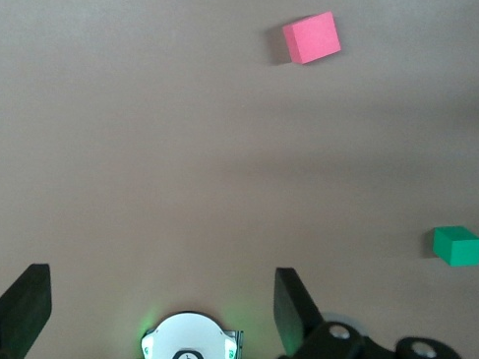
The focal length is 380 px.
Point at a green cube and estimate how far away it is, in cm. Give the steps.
Position in the image: (455, 244)
Edge pixels: (457, 226), (457, 266)
Size in the image = 266 − 226 = 40 px
True size ≈ 7.0 cm
Distance = focal length × true size / size in the image = 380 × 7.0 / 40 = 66.5 cm
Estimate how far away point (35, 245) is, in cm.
71.5
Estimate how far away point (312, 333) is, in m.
0.108
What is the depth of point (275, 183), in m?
0.673
